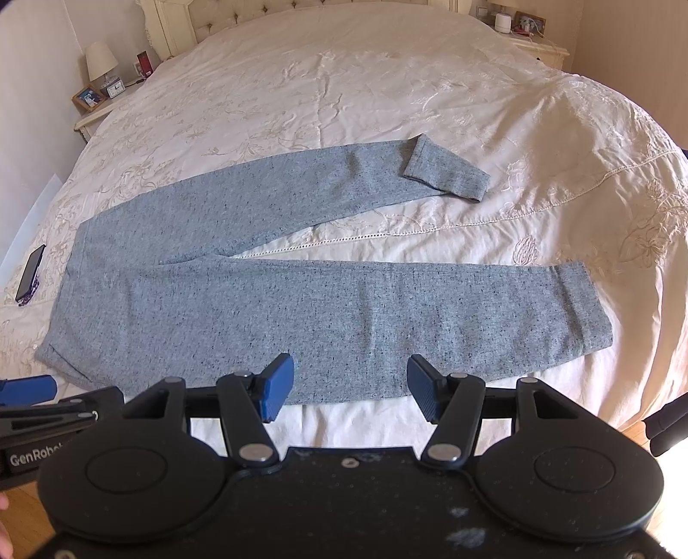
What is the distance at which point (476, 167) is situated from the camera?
0.523 m

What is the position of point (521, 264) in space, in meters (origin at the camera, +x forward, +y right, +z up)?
(0.411, 0.240, 0.029)

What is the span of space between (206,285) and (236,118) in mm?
492

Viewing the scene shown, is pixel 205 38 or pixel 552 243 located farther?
pixel 205 38

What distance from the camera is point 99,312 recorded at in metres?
0.398

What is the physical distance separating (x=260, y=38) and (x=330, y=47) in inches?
16.72

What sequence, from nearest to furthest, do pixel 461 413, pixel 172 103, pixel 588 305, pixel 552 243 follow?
1. pixel 461 413
2. pixel 588 305
3. pixel 552 243
4. pixel 172 103

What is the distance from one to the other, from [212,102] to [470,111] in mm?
707

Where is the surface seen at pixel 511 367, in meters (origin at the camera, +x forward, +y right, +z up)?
(0.322, 0.178, -0.093)

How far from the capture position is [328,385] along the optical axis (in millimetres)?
331

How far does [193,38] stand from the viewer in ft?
4.101

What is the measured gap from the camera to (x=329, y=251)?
441 millimetres

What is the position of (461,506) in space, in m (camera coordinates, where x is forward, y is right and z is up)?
(0.043, 0.018, -0.037)

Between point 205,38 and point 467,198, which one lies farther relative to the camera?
point 205,38

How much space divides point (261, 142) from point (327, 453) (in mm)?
659

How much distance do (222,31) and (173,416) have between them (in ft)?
6.055

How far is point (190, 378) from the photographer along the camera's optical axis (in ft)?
1.109

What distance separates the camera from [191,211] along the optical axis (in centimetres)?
50.8

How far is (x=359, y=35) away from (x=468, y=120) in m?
0.815

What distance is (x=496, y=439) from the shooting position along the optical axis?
28.1cm

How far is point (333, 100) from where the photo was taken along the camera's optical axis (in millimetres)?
679

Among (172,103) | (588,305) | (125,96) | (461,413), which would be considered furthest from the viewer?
(125,96)

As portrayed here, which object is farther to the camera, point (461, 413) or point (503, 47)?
point (503, 47)
